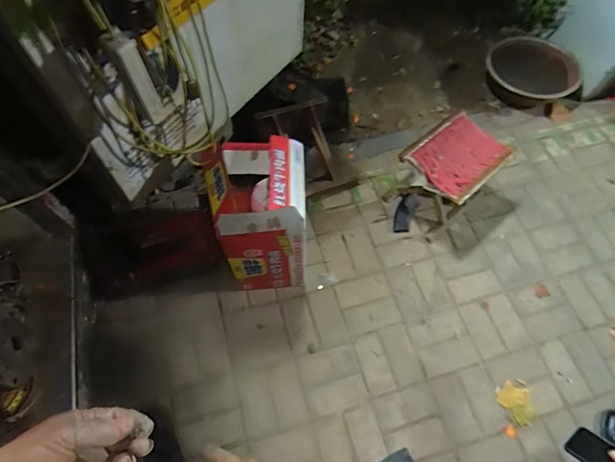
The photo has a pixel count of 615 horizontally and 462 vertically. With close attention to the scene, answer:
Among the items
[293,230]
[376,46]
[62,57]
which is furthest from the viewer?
[376,46]

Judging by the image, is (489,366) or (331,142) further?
(331,142)

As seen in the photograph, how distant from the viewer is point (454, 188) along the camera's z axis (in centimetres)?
130.9

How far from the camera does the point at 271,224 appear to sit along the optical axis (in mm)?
992

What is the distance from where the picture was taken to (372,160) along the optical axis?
1688mm

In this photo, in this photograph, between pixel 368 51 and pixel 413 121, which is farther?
pixel 368 51

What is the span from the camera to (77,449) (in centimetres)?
36.3

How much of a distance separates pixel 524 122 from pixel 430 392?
1.282 m

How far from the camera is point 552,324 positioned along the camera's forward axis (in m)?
1.350

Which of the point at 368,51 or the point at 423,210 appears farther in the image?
the point at 368,51

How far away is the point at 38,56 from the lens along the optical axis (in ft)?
2.386

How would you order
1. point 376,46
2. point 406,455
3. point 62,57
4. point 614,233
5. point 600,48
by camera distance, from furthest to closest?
point 376,46
point 600,48
point 614,233
point 406,455
point 62,57

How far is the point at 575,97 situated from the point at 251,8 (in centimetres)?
149.2

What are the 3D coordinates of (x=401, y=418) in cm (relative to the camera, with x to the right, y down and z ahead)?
(28.9, 57.6, 122.0)

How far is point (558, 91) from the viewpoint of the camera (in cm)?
171.6

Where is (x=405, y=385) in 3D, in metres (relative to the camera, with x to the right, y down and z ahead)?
(0.314, 0.493, 1.271)

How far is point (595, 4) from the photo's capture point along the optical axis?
166.9 centimetres

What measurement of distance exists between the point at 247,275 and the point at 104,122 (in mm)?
593

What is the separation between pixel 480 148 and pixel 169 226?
1084mm

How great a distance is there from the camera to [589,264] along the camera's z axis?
146.6 cm

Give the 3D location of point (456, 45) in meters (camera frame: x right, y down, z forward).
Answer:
(0.745, -0.927, 1.990)

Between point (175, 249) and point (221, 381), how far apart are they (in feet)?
1.472

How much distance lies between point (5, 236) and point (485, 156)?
56.68 inches
